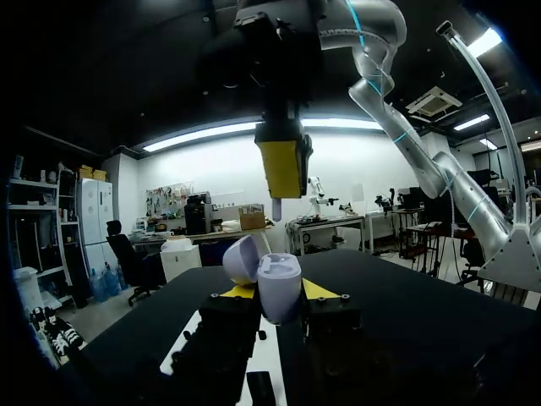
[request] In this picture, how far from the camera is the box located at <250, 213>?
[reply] 245 centimetres.
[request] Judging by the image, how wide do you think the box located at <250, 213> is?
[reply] 34 centimetres.
